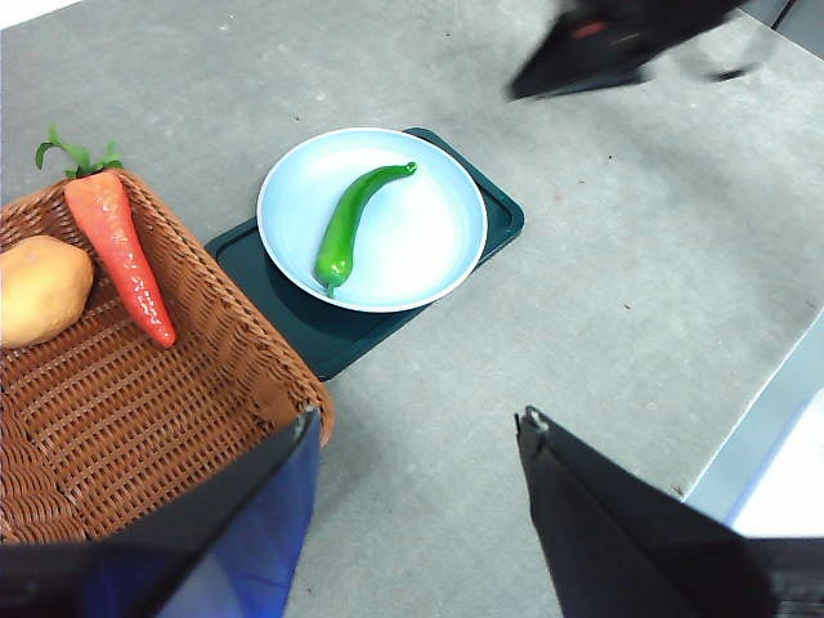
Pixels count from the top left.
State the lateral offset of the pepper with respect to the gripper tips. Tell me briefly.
59 mm to the left or so.

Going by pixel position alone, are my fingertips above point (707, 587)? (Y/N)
Y.

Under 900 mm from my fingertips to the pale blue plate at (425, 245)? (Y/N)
Y

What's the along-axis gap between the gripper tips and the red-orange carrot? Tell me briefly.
Around 304 mm forward.

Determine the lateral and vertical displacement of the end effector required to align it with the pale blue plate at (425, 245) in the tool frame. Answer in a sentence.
Move the gripper 3 mm to the right and 61 mm down.

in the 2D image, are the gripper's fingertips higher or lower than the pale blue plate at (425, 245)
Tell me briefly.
In the 2D image, the gripper's fingertips appear lower than the pale blue plate at (425, 245).

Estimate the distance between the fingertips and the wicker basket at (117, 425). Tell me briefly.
It measures 360 mm.

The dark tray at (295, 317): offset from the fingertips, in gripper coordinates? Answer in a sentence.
You'd move 104 mm to the left, 103 mm down and 336 mm forward.

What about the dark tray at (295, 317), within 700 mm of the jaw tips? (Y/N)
Y

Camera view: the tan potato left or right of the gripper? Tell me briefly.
It's left for the tan potato.

